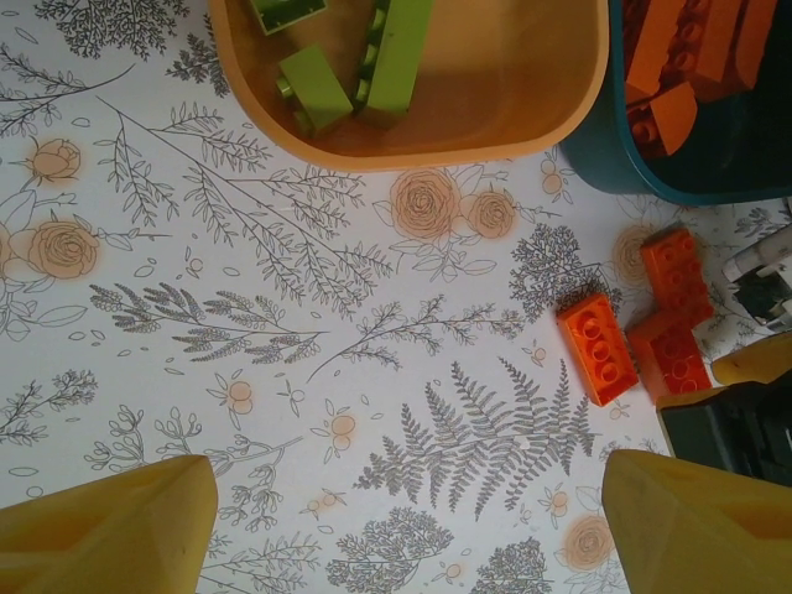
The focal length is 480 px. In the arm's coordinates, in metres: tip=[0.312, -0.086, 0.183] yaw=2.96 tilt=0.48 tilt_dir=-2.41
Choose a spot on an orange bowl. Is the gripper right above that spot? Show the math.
Orange bowl: pixel (512, 68)
Going straight down, the gripper lands at: (309, 339)
Offset right in the picture ~ 0.110 m
Offset up in the picture ~ 0.143 m
Picture right, in the arm's axes = (cos(yaw), sin(yaw)) = (cos(2.96), sin(2.96)) = (-0.984, 0.181)
Picture up, in the arm's axes = (-sin(yaw), cos(yaw)) = (-0.181, -0.984)
Move = offset right * picture right + offset up * picture up = 0.110 * (-0.984, 0.181) + 0.143 * (-0.181, -0.984) = (-0.134, -0.121) m
Goal = tip + move = (0.312, -0.086) + (-0.134, -0.121) = (0.178, -0.207) m
Length of the move = sqrt((-0.134)**2 + (-0.121)**2) = 0.181 m
Lined up (within 0.02 m)? 0.181 >= 0.02, so no
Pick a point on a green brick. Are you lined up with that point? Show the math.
Green brick: pixel (309, 83)
Going straight down, the gripper lands at: (309, 339)
Offset right in the picture ~ -0.001 m
Offset up in the picture ~ 0.118 m
Picture right, in the arm's axes = (cos(yaw), sin(yaw)) = (cos(2.96), sin(2.96)) = (-0.984, 0.181)
Picture up, in the arm's axes = (-sin(yaw), cos(yaw)) = (-0.181, -0.984)
Move = offset right * picture right + offset up * picture up = -0.001 * (-0.984, 0.181) + 0.118 * (-0.181, -0.984) = (-0.020, -0.116) m
Goal = tip + move = (0.312, -0.086) + (-0.020, -0.116) = (0.292, -0.202) m
Length of the move = sqrt((-0.020)**2 + (-0.116)**2) = 0.118 m
Lined up (within 0.02 m)? 0.118 >= 0.02, so no
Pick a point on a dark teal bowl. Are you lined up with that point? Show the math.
Dark teal bowl: pixel (735, 157)
Going straight down, the gripper lands at: (309, 339)
Offset right in the picture ~ 0.271 m
Offset up in the picture ~ 0.104 m
Picture right, in the arm's axes = (cos(yaw), sin(yaw)) = (cos(2.96), sin(2.96)) = (-0.984, 0.181)
Picture up, in the arm's axes = (-sin(yaw), cos(yaw)) = (-0.181, -0.984)
Move = offset right * picture right + offset up * picture up = 0.271 * (-0.984, 0.181) + 0.104 * (-0.181, -0.984) = (-0.285, -0.053) m
Goal = tip + move = (0.312, -0.086) + (-0.285, -0.053) = (0.027, -0.139) m
Length of the move = sqrt((-0.285)**2 + (-0.053)**2) = 0.290 m
Lined up (within 0.02 m)? 0.290 >= 0.02, so no
